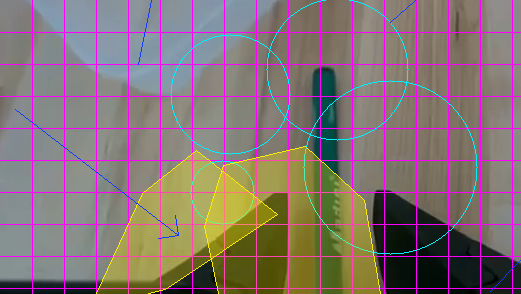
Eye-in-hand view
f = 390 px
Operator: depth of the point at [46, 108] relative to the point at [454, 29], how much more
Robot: around 21 millimetres
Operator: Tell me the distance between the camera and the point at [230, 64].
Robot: around 145 millimetres
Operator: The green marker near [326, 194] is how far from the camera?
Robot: around 123 millimetres
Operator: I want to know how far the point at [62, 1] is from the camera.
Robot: around 160 millimetres
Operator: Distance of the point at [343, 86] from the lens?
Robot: around 134 millimetres
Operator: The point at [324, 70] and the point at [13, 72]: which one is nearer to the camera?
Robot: the point at [324, 70]
